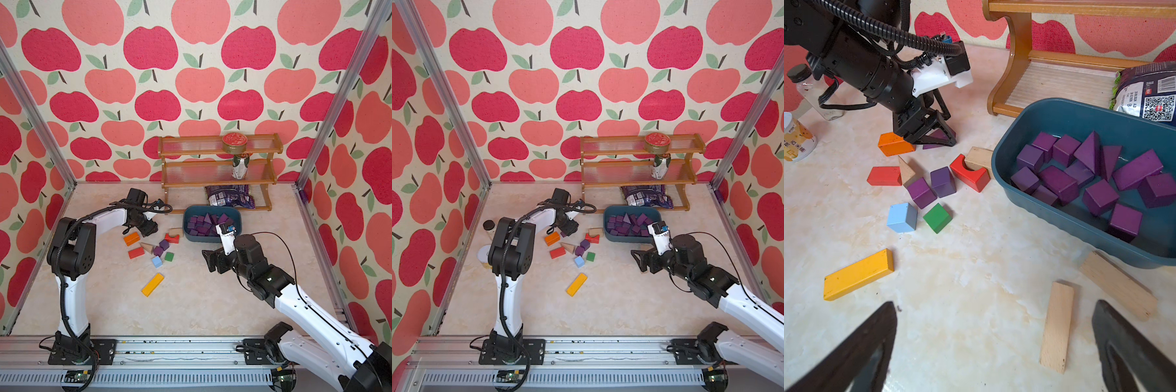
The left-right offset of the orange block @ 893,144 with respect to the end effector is eighteen centimetres left.
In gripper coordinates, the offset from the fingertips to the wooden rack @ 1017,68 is five centimetres right, nine centimetres up and forty-four centimetres forward.
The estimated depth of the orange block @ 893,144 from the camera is forty centimetres.
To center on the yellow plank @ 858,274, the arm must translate left.
